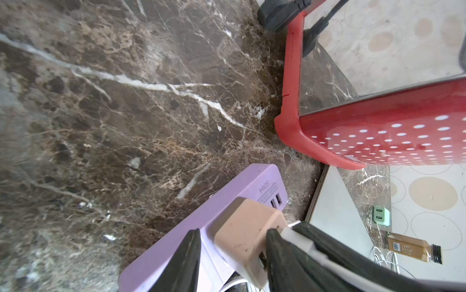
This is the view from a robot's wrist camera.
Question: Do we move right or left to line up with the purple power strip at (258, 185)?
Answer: Right

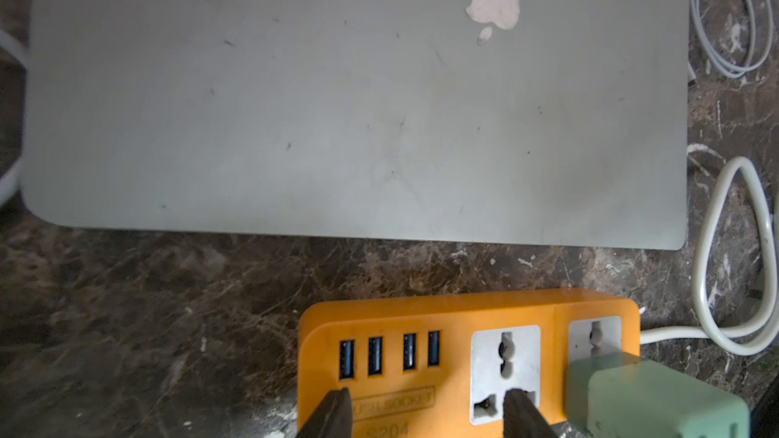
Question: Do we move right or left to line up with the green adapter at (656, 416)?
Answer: Right

